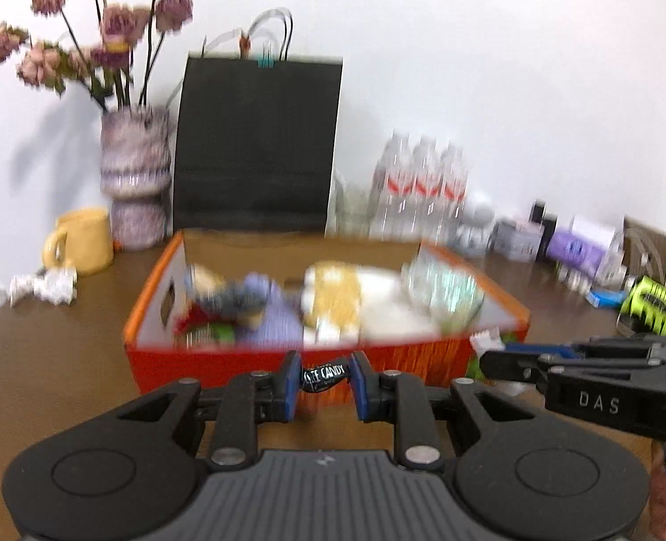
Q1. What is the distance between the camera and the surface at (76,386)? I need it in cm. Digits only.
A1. 21.0

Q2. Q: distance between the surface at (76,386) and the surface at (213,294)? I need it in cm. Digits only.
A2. 15.8

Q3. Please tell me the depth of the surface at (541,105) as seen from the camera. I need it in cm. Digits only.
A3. 64.6

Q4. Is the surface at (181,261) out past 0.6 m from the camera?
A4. No

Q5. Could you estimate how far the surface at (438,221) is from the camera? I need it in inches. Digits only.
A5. 26.7

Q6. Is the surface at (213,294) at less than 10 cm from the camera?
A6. No

